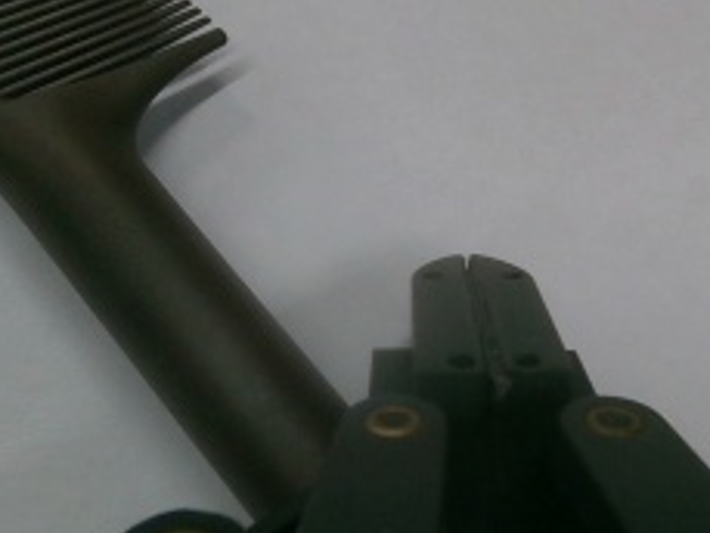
Which is closer to where the photo was taken from, pixel x=206, y=478 or pixel x=556, y=388?
(1) pixel x=206, y=478 (2) pixel x=556, y=388
Answer: (2)
What's the distance to the comb at x=128, y=240 from the camera position?
(1) 8.4 centimetres (2) 1.2 centimetres (3) 4.4 centimetres (4) 2.3 centimetres
Answer: (1)
I need to know which is nearer the camera, pixel x=596, y=376 or pixel x=503, y=274.
(1) pixel x=596, y=376 (2) pixel x=503, y=274
Answer: (2)
Please tell me whether pixel x=534, y=168 or pixel x=246, y=500 is farther from the camera.
(1) pixel x=534, y=168 (2) pixel x=246, y=500
Answer: (1)
what depth is pixel x=88, y=463 at
(1) 103.6 centimetres (2) 10.0 centimetres (3) 47.6 centimetres (4) 21.8 centimetres
Answer: (2)
